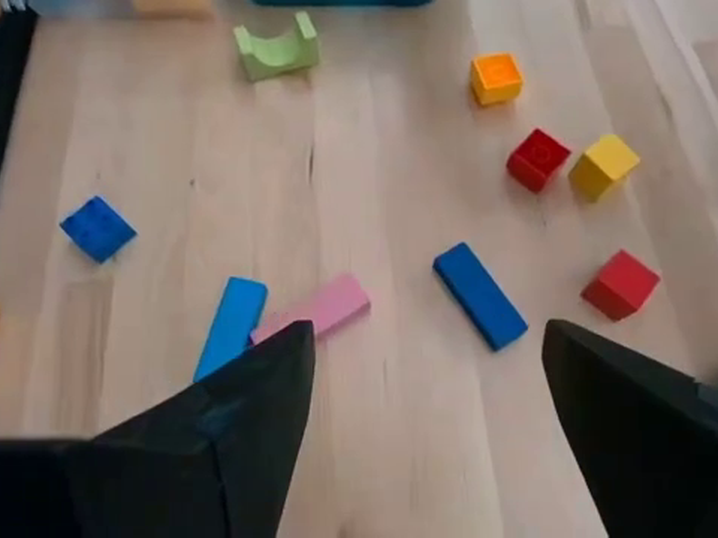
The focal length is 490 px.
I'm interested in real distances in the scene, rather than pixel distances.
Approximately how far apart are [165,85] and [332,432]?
303mm

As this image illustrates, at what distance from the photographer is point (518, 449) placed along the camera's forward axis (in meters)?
0.29

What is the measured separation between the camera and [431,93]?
390 millimetres

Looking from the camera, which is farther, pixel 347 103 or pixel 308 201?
pixel 347 103

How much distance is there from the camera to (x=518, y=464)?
0.929 ft

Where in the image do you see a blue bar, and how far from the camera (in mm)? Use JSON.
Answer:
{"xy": [479, 293], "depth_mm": 310}

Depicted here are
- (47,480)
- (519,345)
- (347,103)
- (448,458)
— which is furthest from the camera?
(347,103)

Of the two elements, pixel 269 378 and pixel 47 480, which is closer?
pixel 47 480

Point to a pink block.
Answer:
(317, 311)

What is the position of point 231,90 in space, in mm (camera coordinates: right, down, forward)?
(-103, -144, 395)

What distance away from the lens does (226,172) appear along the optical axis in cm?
36.5

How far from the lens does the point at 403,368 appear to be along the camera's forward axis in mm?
307

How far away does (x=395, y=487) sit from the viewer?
280 millimetres

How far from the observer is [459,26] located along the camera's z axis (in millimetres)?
418

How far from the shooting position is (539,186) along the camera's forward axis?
34.1cm

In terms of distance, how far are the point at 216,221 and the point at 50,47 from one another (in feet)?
0.76

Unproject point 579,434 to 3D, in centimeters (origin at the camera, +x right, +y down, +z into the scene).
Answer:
(4.2, 3.1, 9.0)

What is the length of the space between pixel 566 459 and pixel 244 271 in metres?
0.24

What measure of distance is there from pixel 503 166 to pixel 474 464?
0.21 meters
